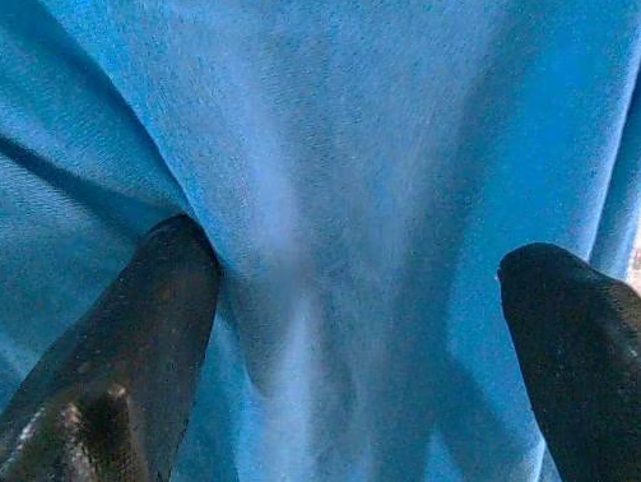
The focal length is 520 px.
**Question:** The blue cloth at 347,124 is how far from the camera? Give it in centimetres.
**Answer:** 9.5

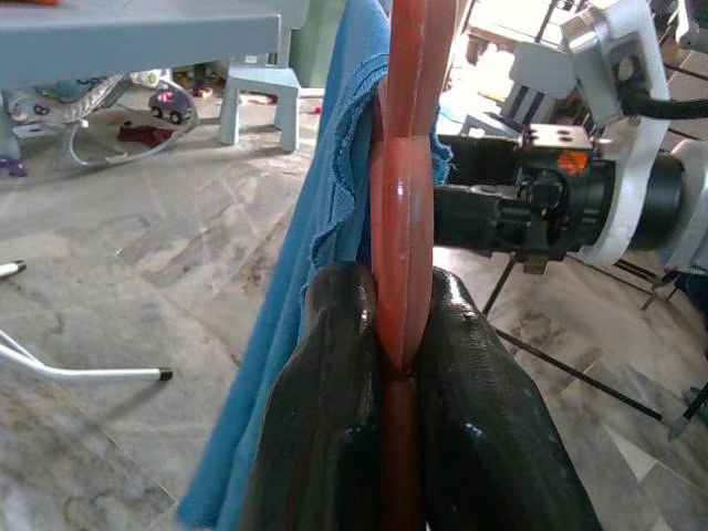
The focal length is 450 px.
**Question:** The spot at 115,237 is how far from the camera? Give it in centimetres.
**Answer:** 123.5

